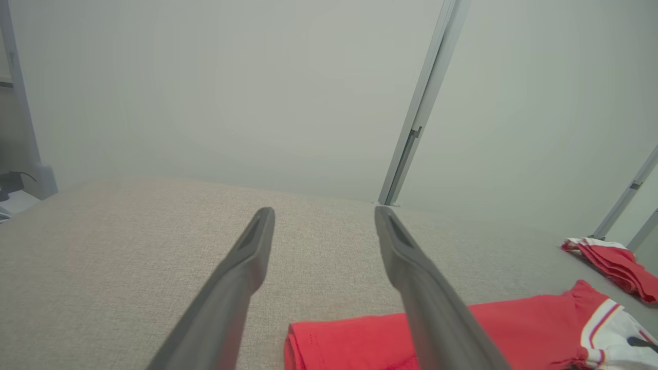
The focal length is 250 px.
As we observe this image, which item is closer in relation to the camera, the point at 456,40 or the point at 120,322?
the point at 120,322

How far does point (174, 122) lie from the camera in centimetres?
61.4

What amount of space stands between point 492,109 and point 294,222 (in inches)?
28.45

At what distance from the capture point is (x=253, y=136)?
66.4cm

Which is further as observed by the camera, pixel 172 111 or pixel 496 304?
pixel 172 111

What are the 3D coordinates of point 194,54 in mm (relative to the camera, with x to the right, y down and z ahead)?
(-307, -322, 558)

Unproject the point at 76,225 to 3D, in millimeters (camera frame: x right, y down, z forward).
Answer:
(-298, 35, 282)

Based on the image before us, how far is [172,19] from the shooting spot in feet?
1.707

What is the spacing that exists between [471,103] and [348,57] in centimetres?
39.3

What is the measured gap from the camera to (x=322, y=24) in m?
0.579

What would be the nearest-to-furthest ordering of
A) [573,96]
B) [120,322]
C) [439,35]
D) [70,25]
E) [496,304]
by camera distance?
[120,322]
[496,304]
[70,25]
[439,35]
[573,96]

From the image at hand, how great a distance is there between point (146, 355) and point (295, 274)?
14.2 centimetres

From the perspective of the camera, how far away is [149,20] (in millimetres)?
512

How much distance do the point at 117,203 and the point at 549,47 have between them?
3.510 ft

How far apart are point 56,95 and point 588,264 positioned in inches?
46.85

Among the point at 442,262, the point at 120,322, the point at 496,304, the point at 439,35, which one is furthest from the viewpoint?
the point at 439,35

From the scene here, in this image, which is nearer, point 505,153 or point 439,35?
point 439,35

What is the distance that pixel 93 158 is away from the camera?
0.622 metres

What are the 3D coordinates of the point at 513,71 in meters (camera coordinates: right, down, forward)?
(0.527, -0.359, 0.701)

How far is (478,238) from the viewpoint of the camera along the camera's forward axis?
448mm

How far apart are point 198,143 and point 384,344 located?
2.104 feet

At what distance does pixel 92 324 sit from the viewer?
0.187m

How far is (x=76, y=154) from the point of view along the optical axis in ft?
2.005
